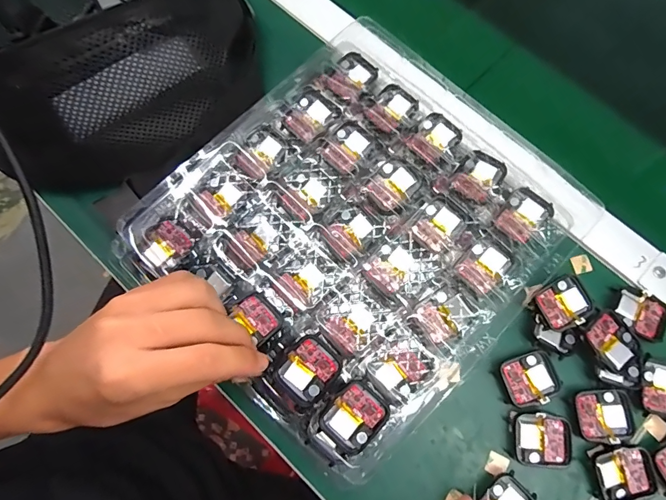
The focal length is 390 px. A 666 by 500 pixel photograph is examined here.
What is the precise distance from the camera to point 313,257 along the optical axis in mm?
306

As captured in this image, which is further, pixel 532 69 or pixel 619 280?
pixel 532 69

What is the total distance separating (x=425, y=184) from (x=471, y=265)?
7.6cm

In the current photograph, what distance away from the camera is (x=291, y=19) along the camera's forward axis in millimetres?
410

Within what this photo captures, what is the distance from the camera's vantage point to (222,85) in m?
0.35

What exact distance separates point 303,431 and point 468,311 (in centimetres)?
15.0

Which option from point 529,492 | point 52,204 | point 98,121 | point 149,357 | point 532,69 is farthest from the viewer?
point 532,69

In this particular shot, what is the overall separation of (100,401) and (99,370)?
0.069 feet

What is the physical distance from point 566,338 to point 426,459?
148 mm

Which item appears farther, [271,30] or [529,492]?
[271,30]

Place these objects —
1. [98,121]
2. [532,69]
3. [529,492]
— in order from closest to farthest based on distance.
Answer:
[529,492] < [98,121] < [532,69]

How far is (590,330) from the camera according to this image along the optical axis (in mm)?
302

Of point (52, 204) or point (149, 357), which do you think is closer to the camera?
point (149, 357)

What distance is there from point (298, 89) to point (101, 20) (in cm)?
14.9

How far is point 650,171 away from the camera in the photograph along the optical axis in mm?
443

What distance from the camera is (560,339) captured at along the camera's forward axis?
30.9 centimetres

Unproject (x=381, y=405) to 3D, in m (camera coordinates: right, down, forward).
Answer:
(0.035, 0.110, 0.273)

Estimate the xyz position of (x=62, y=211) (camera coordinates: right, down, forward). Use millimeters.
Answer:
(-240, -34, 359)

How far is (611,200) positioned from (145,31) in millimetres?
529

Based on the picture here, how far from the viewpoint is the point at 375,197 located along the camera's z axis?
1.076ft

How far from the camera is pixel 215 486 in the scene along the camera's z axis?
431mm

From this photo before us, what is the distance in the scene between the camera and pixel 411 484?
294 millimetres

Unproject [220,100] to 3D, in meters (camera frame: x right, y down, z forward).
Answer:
(-0.099, -0.132, 0.353)
